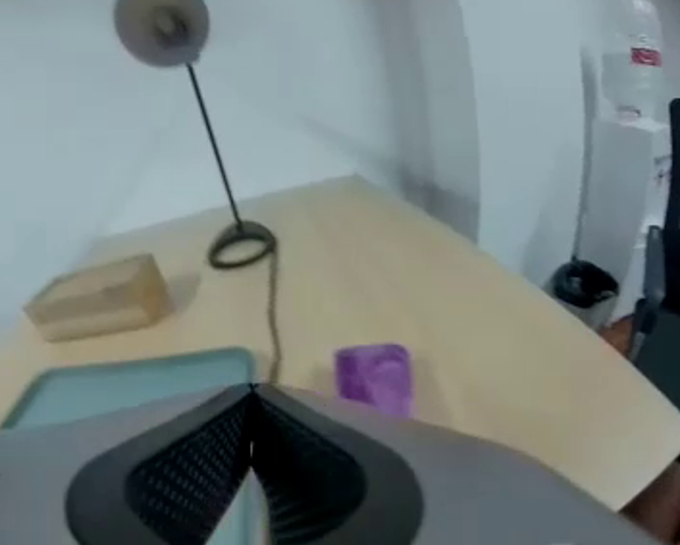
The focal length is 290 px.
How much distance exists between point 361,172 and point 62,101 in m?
1.079

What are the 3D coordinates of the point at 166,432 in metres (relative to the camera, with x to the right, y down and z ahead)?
(-0.041, 0.043, 0.061)

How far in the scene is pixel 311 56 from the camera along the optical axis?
2.528 feet

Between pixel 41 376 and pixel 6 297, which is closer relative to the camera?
pixel 41 376

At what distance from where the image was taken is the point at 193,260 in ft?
1.822

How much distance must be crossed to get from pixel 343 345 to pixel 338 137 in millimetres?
803

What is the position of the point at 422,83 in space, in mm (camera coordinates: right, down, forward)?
(311, -625, 889)

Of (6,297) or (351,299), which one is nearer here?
(351,299)

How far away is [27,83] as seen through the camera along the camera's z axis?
48.6cm

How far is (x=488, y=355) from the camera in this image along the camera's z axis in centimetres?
26.7

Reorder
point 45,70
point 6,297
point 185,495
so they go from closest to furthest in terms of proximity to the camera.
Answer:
point 185,495
point 45,70
point 6,297

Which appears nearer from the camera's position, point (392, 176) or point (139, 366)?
point (139, 366)

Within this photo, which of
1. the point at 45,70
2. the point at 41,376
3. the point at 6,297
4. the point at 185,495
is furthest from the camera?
the point at 6,297

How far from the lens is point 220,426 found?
0.077 m

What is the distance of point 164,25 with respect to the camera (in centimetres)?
30.4

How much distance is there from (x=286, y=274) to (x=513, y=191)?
0.807 metres

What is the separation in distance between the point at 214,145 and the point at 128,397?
20.28 inches

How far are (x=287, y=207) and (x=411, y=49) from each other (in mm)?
696

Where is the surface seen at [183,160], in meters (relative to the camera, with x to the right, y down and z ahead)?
(-0.499, -0.368, 0.806)

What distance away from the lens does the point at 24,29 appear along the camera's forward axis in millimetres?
386

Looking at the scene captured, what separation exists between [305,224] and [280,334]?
33.9cm

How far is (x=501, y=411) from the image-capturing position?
0.709ft

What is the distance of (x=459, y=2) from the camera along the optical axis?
590 mm
